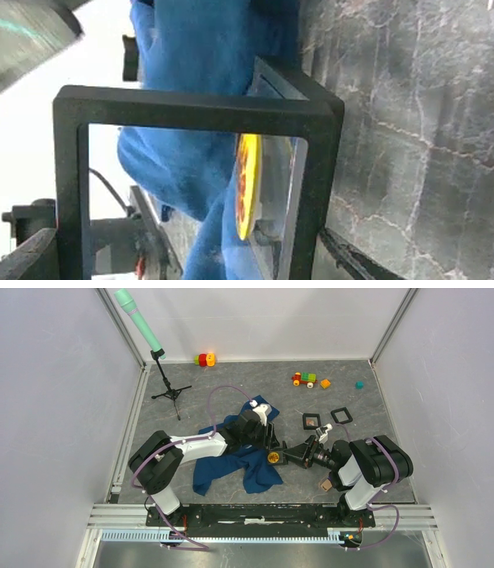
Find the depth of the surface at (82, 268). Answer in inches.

Looks like 5.3 in.

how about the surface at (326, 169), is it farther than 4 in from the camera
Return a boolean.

true

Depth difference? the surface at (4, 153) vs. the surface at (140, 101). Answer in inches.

Roughly 25.7 in.

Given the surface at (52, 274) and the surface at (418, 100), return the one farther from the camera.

The surface at (418, 100) is the more distant one.

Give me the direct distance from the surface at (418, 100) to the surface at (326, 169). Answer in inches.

approx 1.6 in

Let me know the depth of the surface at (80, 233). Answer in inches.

The camera is 5.2 in from the surface at (80, 233).

